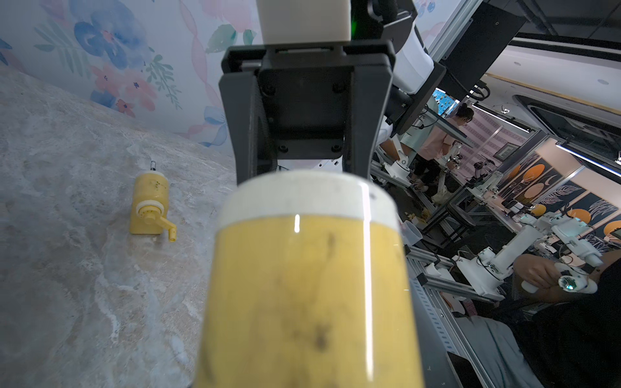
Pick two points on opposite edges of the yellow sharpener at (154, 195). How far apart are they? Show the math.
True span ~ 9.7 cm
Edge pixels: (153, 234), (156, 171)
Span in pixels = sqrt((156 - 153)**2 + (234 - 171)**2) = 63 px
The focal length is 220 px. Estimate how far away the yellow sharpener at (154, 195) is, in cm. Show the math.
Distance from the camera = focal length * true span / span in pixels = 220 * 9.7 / 63 = 33.9 cm
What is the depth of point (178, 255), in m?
0.365
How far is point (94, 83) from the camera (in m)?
0.540
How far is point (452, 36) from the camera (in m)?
0.569
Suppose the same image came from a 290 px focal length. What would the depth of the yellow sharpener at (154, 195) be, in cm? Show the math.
Distance from the camera = focal length * true span / span in pixels = 290 * 9.7 / 63 = 44.7 cm
